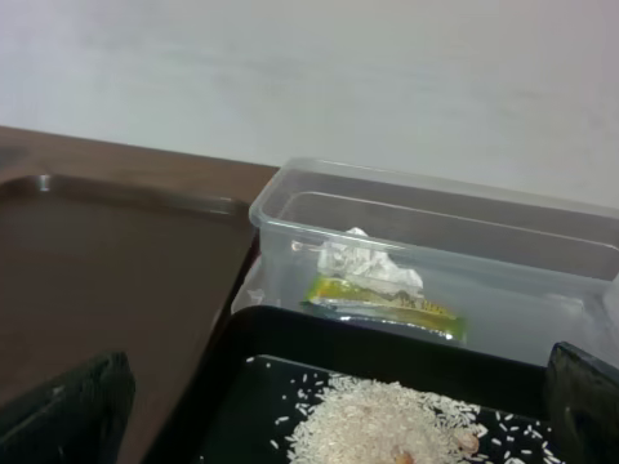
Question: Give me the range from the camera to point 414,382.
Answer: 29.3 cm.

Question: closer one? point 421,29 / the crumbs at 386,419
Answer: The crumbs at 386,419.

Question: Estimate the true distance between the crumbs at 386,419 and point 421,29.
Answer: 44.2 cm.

